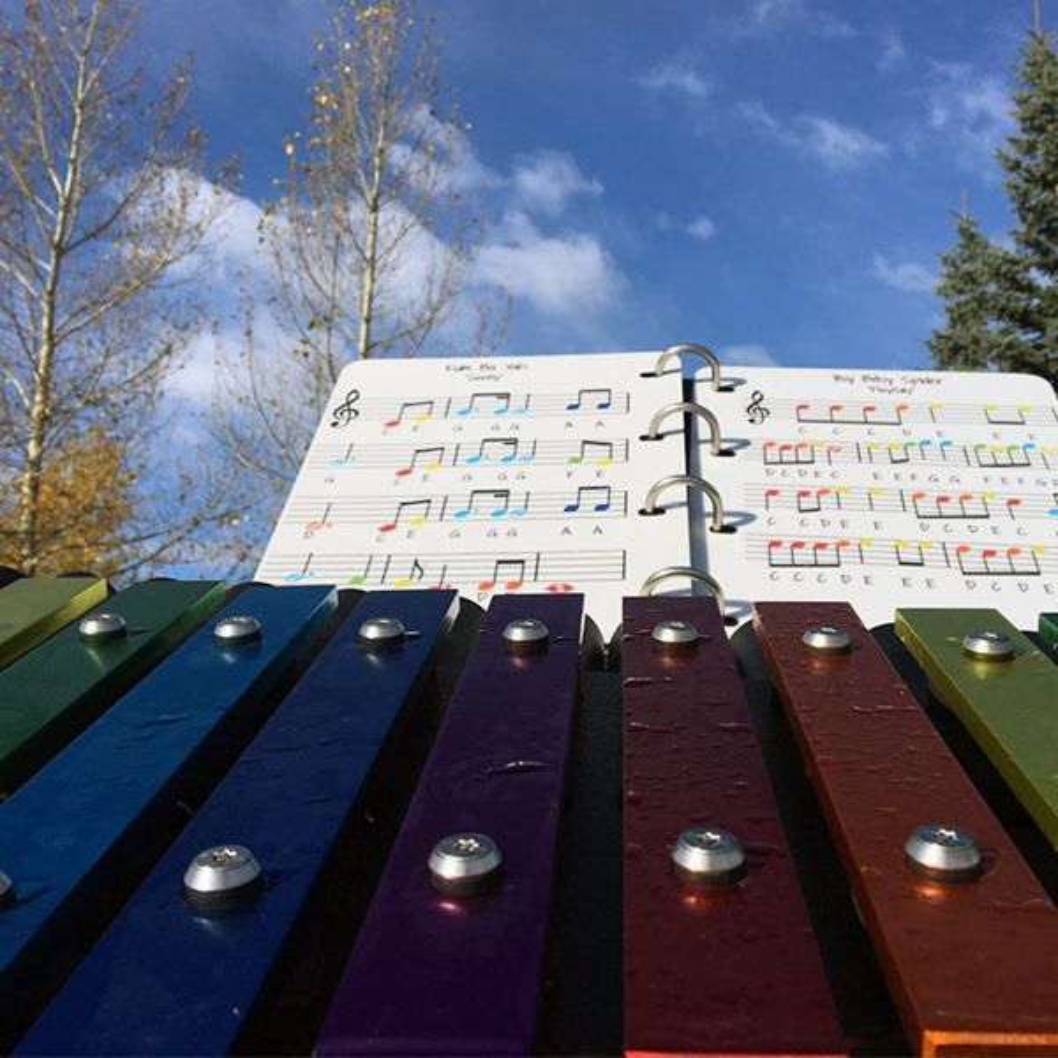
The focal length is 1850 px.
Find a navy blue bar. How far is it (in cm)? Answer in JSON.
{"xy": [284, 834], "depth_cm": 49.8}
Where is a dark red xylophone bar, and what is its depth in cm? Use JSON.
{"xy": [676, 923], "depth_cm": 45.9}
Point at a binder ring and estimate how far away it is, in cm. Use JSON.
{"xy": [690, 485], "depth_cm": 92.7}
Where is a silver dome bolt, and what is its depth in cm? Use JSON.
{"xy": [221, 877], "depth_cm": 47.3}
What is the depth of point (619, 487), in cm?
98.6
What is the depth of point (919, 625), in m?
0.634
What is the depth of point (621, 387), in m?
1.097
